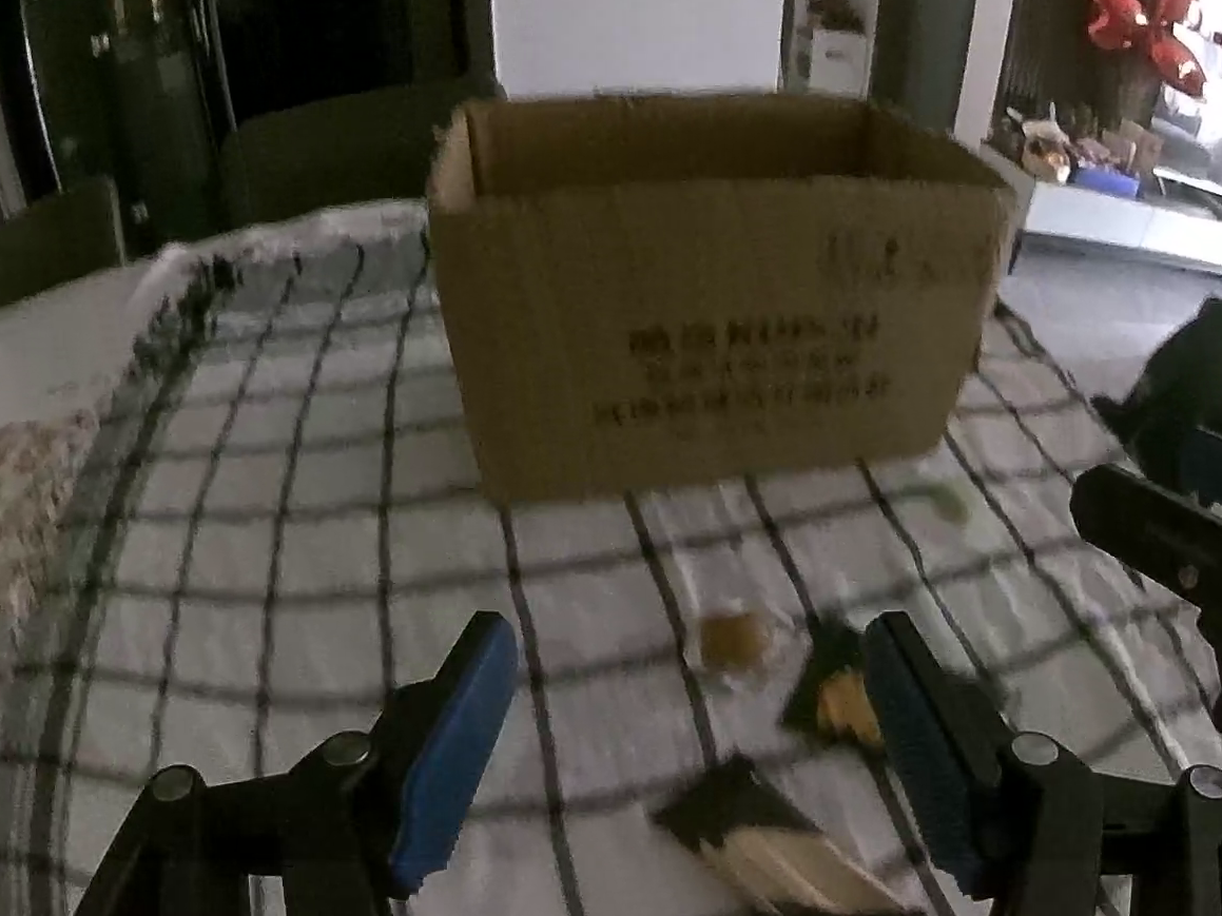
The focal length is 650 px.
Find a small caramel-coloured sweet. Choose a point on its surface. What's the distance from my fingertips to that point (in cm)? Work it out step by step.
Where the fingertips would meet: pixel (688, 625), depth ≈ 13.1 cm
Small caramel-coloured sweet: pixel (735, 641), depth ≈ 24.2 cm
Forward = object depth - fingertip depth = 24.2 - 13.1 = 11.1 cm
Right of the fingertips ≈ 1.8 cm
Down from the fingertips ≈ 3.6 cm
Straight-line distance = √(forward² + right² + down²) = √(11.1² + 1.8² + 3.6²) = 11.8 cm
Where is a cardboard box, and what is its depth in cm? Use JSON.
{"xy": [682, 289], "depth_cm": 22.9}
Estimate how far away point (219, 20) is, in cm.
95.8
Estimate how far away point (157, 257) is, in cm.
53.4
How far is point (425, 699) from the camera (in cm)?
8.8
